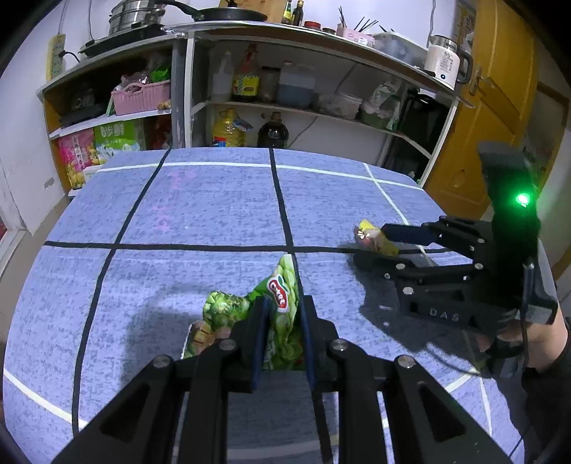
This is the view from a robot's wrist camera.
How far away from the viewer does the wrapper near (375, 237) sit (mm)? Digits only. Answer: 195
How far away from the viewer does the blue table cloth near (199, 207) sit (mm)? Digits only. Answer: 210
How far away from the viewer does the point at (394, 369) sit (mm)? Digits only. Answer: 62
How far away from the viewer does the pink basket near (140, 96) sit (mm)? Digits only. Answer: 474
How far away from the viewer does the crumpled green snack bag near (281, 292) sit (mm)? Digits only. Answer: 107
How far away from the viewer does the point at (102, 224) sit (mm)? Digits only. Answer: 169
